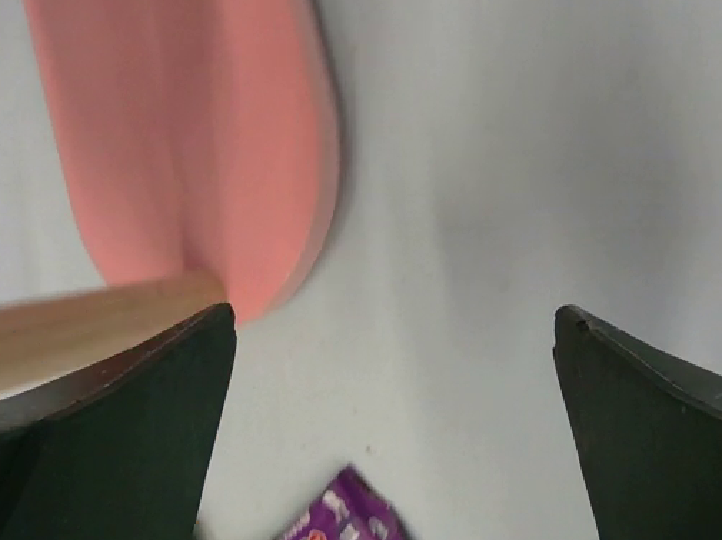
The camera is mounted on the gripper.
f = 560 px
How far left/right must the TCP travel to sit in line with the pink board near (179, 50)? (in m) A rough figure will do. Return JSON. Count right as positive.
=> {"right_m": -0.10}
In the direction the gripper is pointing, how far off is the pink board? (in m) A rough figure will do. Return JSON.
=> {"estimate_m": 0.16}
